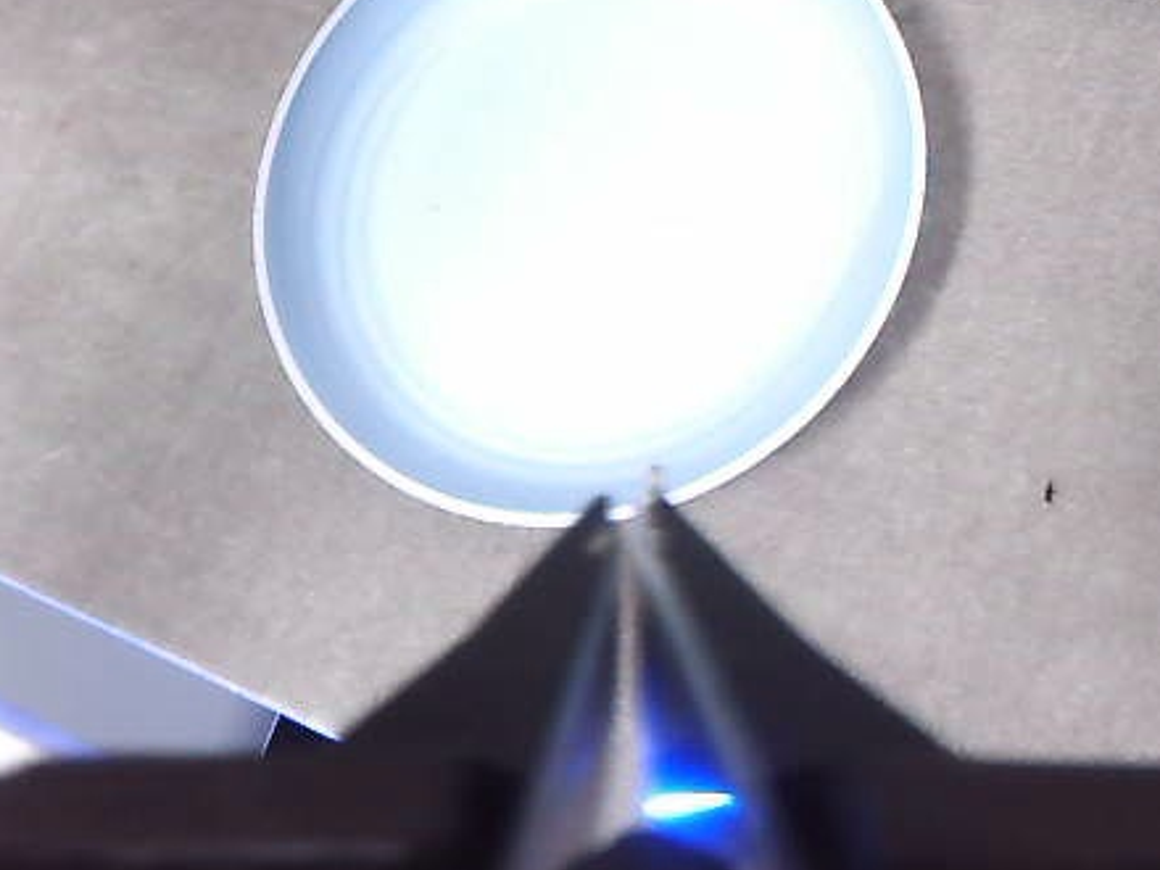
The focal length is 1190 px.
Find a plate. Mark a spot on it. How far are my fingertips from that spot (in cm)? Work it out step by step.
Where the fingertips would meet: pixel (639, 582), depth ≈ 12.3 cm
Plate: pixel (594, 170), depth ≈ 36.4 cm
Forward = object depth - fingertip depth = 36.4 - 12.3 = 24.1 cm
Right of the fingertips ≈ -1.2 cm
Down from the fingertips ≈ -6.9 cm
Straight-line distance = sqrt(forward^2 + right^2 + down^2) = sqrt(24.1^2 + (-1.2)^2 + (-6.9)^2) = 25.1 cm
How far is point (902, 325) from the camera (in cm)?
32.9
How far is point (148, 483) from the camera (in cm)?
37.5
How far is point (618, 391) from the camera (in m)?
0.343
